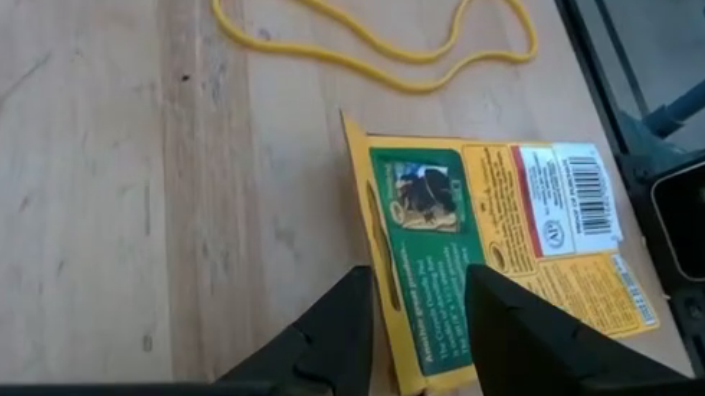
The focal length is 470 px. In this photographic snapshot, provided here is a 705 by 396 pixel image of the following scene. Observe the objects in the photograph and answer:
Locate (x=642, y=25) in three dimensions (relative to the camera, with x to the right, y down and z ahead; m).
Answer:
(1.369, -0.815, 2.126)

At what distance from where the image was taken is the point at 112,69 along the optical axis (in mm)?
122

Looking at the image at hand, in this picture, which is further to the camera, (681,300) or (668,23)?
(668,23)

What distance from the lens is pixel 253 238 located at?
4.77 inches

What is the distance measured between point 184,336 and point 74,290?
25 millimetres

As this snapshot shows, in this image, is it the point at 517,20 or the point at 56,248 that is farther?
the point at 517,20

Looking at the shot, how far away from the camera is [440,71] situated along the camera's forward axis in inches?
6.89

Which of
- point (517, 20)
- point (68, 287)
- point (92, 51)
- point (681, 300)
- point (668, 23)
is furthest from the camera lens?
point (668, 23)

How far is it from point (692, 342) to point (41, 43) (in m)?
0.241

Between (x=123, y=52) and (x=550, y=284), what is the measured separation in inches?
5.42

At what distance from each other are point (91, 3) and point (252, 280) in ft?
0.280

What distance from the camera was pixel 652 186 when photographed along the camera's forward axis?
18.6 cm

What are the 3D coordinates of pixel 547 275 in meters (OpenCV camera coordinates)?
(0.061, 0.024, 0.141)

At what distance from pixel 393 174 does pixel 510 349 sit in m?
0.061

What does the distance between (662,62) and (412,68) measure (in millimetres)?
2425

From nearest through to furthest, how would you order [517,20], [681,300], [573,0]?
[681,300] → [517,20] → [573,0]

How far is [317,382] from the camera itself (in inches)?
2.29

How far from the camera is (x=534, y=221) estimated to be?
0.147m

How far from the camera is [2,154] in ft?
0.342

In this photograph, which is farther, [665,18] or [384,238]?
[665,18]

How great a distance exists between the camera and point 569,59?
0.712 ft

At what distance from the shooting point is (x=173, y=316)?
0.107 m

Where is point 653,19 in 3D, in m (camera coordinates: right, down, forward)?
(1.472, -0.871, 2.194)
